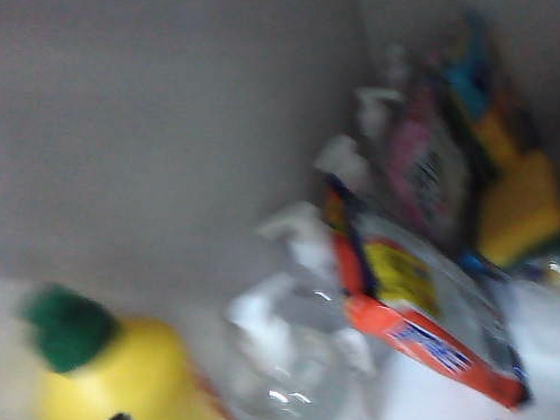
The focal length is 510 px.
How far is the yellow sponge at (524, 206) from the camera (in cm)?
42.9
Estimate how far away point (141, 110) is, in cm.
27.7
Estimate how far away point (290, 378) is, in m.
0.31
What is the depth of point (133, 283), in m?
0.27
